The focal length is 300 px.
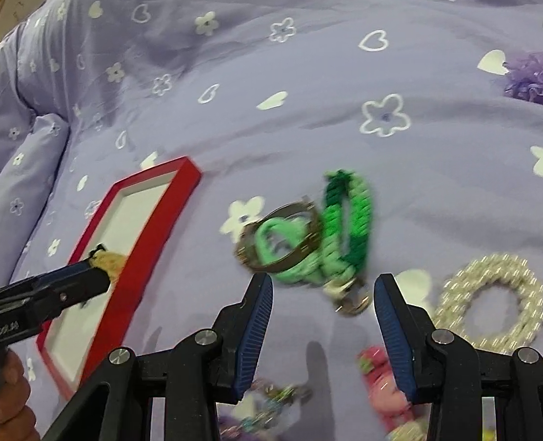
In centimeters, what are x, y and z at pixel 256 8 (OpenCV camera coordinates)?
(-3.6, -32.7, 38.2)

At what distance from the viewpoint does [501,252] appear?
0.12 m

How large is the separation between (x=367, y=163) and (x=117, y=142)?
517 millimetres

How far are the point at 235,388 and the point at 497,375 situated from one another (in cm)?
7.1

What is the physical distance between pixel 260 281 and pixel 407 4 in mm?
380

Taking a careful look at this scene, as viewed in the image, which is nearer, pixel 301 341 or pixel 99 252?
pixel 301 341

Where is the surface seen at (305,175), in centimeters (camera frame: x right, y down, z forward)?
(2.7, -3.6, 23.8)

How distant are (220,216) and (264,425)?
179 millimetres

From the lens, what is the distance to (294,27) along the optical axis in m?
0.36

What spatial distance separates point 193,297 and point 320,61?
0.29m

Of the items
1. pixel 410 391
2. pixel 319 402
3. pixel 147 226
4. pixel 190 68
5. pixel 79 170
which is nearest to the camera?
pixel 410 391

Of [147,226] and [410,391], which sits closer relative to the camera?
[410,391]

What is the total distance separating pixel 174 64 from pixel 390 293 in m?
0.53

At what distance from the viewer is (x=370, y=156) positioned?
0.703 ft

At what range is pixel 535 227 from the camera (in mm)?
118

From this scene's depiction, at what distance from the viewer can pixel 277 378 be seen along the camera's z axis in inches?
6.20

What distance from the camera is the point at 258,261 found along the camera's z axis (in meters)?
0.19

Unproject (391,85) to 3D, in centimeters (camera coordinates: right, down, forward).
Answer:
(10.9, -12.7, 24.3)

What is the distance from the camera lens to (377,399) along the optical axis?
11.7 cm

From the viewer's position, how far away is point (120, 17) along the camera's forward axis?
0.43 m

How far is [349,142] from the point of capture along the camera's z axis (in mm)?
233

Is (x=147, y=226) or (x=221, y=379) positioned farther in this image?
(x=147, y=226)

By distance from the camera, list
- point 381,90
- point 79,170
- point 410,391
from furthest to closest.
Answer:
point 79,170 > point 381,90 > point 410,391
